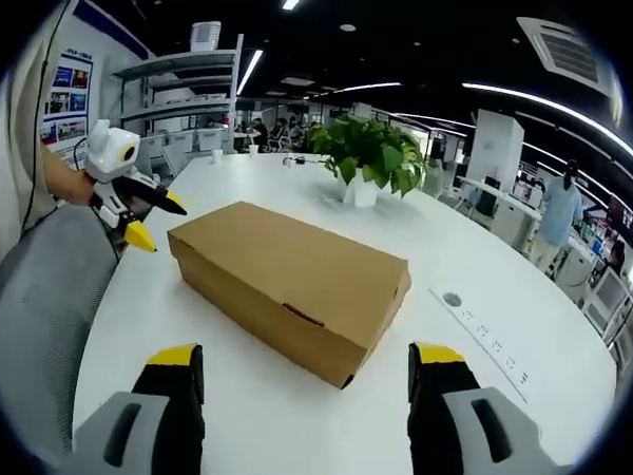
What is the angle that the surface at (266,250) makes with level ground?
1 degree
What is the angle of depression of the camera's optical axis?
28 degrees
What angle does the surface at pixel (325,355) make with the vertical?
2 degrees
